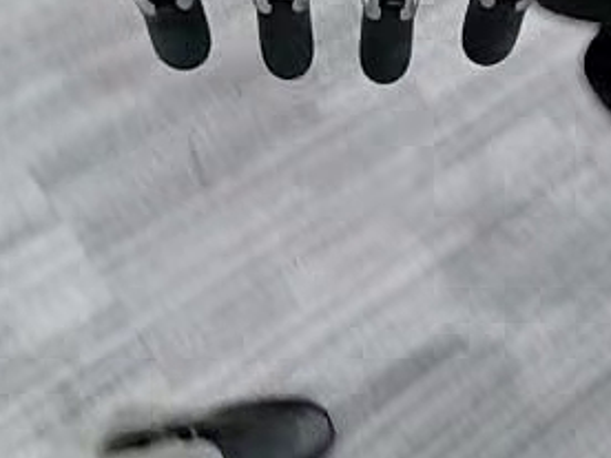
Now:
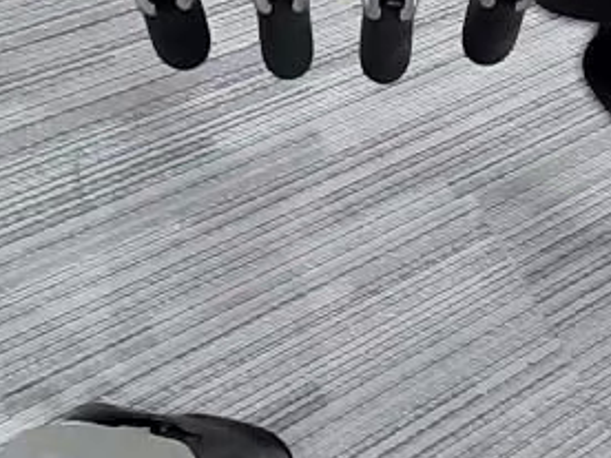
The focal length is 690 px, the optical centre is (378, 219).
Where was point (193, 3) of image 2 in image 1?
on the gripper
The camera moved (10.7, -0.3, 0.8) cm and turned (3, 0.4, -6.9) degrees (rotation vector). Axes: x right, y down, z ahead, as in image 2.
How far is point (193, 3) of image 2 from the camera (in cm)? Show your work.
Match in image 1: it moves with the camera, so can't triangulate
Estimated depth ~ 16.7 cm
